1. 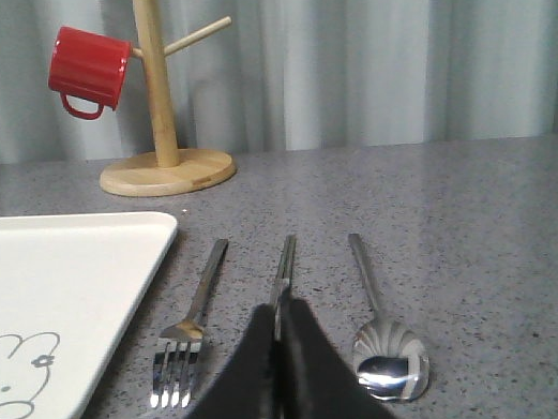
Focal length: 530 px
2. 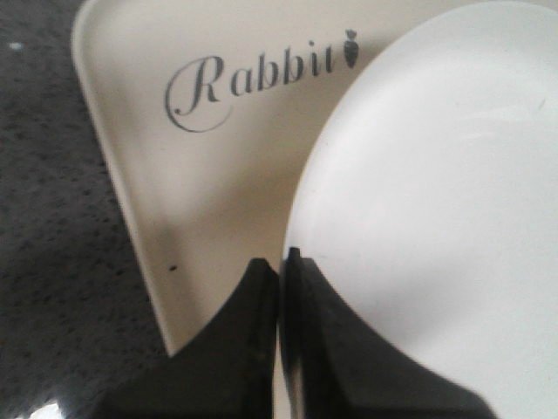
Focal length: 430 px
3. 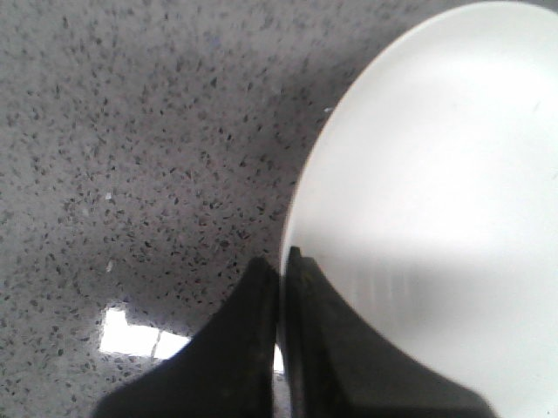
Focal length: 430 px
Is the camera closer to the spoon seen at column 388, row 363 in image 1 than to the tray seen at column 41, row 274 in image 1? Yes.
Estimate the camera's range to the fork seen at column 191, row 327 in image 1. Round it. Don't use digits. Twenty-nine centimetres.
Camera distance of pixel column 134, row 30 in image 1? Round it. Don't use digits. Sixty-four centimetres.
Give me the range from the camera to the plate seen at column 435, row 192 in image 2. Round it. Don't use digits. Seventeen centimetres.
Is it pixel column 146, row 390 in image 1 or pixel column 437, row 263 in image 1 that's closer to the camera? Pixel column 146, row 390 in image 1.
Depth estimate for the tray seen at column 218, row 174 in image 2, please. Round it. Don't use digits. Eighteen centimetres.
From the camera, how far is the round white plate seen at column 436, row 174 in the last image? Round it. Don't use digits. Seventeen centimetres.
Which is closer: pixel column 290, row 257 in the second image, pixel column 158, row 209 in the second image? Pixel column 290, row 257 in the second image.
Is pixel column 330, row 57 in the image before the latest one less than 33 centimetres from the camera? Yes.
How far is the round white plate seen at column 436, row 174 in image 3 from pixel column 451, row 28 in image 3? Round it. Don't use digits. Five centimetres.
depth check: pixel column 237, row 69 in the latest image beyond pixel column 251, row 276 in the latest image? Yes.
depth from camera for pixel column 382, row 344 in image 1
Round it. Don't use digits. Twenty-seven centimetres.
